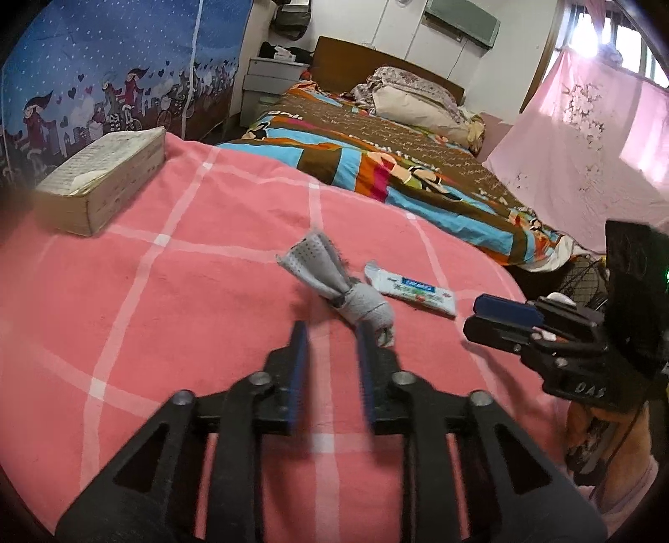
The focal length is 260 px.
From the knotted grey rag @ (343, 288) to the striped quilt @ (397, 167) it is 54.8 centimeters.
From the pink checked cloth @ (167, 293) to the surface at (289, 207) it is 11.3 centimeters.
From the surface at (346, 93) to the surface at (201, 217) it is 211.3 centimeters.
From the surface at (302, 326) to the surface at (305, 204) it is 12.1 centimeters.
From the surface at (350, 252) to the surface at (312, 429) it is 12.0 centimeters.
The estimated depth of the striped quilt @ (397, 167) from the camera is 58.7 centimeters.
